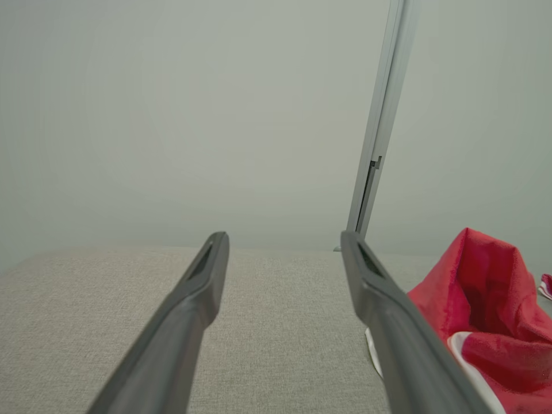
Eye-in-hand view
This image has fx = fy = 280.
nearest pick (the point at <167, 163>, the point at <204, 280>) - the point at <204, 280>
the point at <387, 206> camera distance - 78 cm
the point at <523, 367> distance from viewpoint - 20 cm
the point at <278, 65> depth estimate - 62 cm
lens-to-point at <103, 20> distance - 56 cm
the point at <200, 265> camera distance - 9 cm
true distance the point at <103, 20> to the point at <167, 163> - 31 cm
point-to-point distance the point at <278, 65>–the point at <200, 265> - 63 cm
